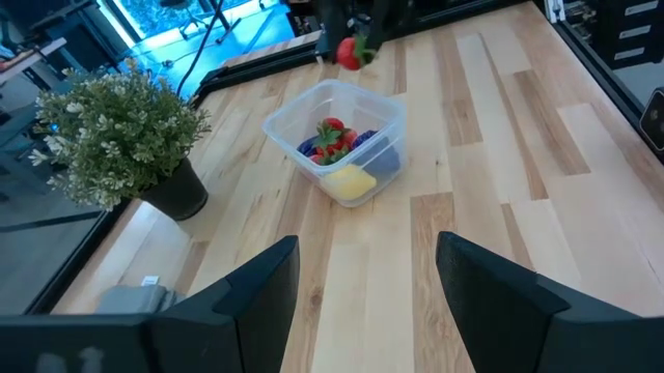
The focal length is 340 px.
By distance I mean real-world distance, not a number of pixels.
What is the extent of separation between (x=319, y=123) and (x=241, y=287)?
395 mm

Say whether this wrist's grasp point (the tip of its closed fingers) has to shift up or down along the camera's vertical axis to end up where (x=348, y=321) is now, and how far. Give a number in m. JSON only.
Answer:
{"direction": "down", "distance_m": 0.101}

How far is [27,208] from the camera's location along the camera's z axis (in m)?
2.88

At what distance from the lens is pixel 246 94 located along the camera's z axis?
29.45 inches

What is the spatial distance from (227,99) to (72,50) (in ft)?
11.06

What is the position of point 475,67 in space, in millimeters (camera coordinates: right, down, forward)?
(217, -189, 516)

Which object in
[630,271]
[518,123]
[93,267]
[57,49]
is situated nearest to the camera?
[630,271]

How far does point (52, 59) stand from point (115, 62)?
82.8cm

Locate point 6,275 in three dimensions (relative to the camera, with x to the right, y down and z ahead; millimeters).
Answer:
(-2190, 566, 2221)

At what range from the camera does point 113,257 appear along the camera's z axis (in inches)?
19.42

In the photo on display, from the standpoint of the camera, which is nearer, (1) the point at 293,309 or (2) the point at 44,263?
(1) the point at 293,309

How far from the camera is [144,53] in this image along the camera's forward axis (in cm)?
385.5

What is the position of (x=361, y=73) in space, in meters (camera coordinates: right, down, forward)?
(0.049, -0.221, 0.633)

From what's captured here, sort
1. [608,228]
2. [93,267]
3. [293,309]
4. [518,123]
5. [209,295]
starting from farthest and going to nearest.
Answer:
1. [93,267]
2. [518,123]
3. [608,228]
4. [293,309]
5. [209,295]

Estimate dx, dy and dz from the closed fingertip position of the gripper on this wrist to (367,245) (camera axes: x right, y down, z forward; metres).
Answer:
(0.024, 0.039, 0.247)

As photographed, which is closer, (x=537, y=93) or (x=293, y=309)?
(x=293, y=309)

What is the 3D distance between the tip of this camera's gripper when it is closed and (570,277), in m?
0.24

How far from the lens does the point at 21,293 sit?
79.59 inches

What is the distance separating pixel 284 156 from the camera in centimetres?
52.4

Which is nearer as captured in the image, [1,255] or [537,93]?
[537,93]

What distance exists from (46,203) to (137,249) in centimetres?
316.2

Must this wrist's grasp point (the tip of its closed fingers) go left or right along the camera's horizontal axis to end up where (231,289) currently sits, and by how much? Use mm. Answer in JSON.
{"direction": "left", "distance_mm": 31}

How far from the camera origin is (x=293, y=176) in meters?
0.48

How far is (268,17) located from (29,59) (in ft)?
6.74

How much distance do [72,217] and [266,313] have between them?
10.177 ft

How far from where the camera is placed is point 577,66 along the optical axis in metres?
0.44

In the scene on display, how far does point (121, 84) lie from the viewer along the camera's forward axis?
38.3 centimetres
